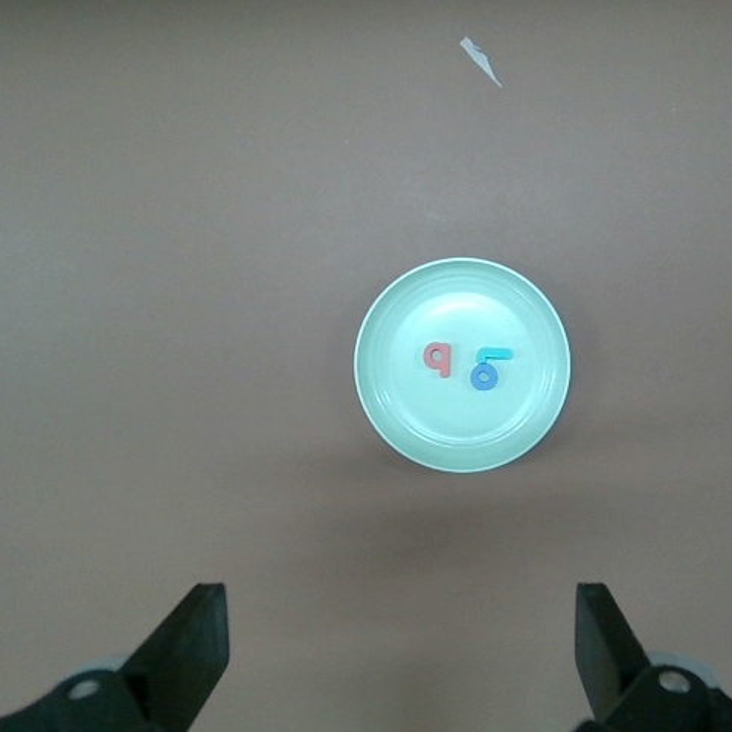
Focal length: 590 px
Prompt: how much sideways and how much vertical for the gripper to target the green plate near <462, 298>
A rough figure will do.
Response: 1 inch to the right, 4 inches up

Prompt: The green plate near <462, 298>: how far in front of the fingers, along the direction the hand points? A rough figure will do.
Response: Around 16 inches

